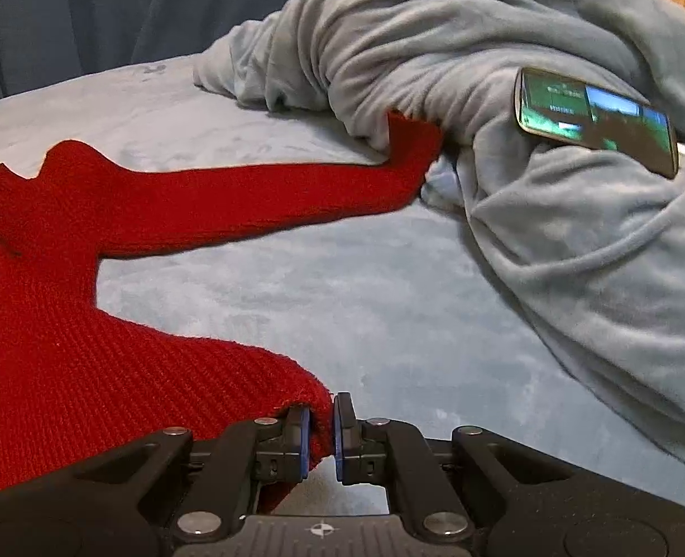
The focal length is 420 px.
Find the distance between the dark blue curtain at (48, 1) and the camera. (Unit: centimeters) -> roughly 75.3 cm
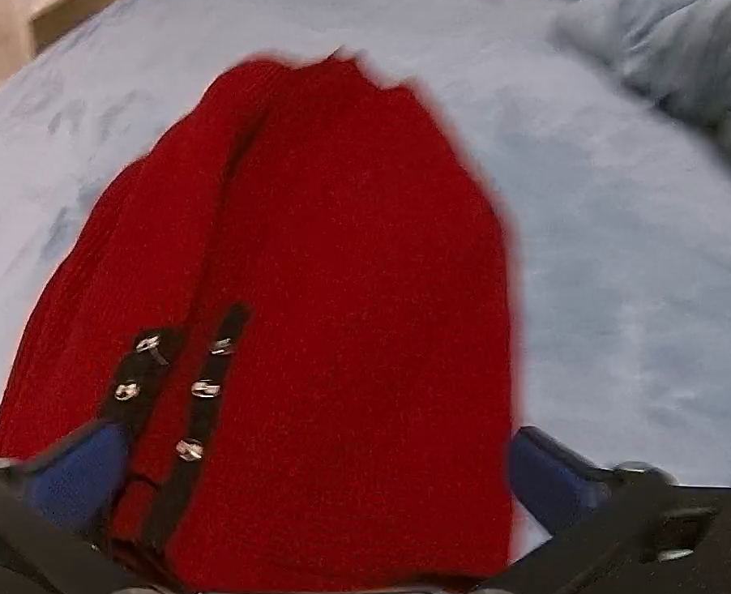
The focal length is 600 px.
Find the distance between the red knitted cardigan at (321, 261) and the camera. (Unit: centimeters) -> roughly 42.1 cm
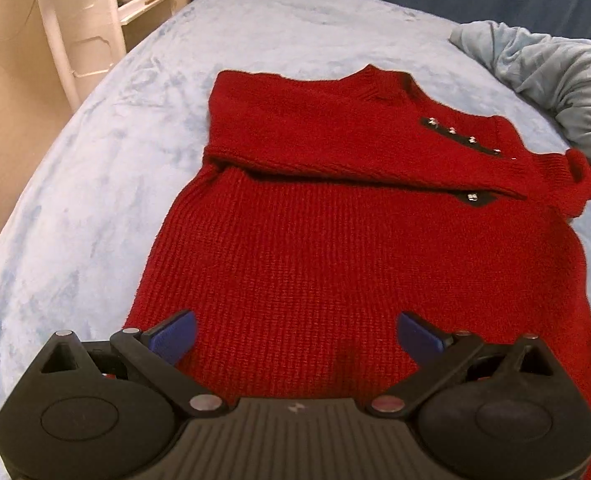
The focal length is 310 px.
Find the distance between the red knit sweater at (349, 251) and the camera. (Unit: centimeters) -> roughly 25.2 cm
